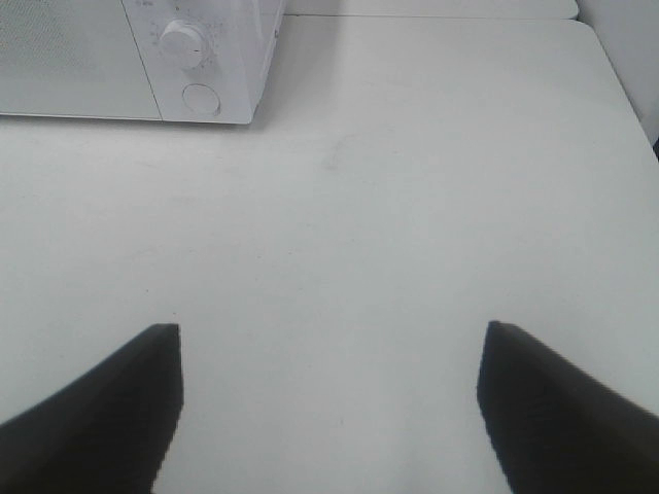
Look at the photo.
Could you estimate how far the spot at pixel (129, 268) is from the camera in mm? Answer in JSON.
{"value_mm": 429}
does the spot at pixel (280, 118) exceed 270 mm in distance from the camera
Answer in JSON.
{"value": true}
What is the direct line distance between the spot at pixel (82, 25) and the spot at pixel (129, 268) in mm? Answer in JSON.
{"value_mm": 213}
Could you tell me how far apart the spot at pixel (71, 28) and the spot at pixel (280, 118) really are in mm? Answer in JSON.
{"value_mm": 206}
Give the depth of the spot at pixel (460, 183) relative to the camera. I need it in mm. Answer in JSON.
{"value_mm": 483}
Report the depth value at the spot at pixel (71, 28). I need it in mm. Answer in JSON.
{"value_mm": 450}
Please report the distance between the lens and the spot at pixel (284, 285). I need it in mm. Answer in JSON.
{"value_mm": 414}
